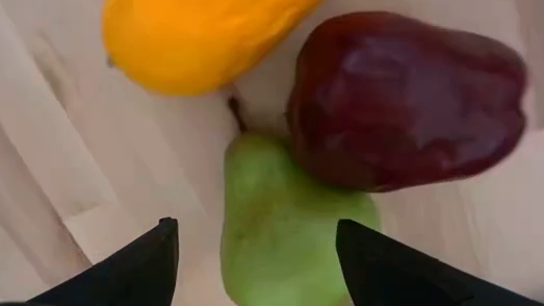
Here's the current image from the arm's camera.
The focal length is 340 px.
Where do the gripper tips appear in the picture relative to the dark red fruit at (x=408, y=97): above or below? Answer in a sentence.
The gripper tips appear below the dark red fruit at (x=408, y=97) in the picture.

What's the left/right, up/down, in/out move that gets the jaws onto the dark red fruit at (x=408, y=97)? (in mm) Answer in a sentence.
That's 47mm to the right, 41mm up and 14mm forward.

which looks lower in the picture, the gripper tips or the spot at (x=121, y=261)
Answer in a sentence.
In the picture, the spot at (x=121, y=261) appears lower than the gripper tips.

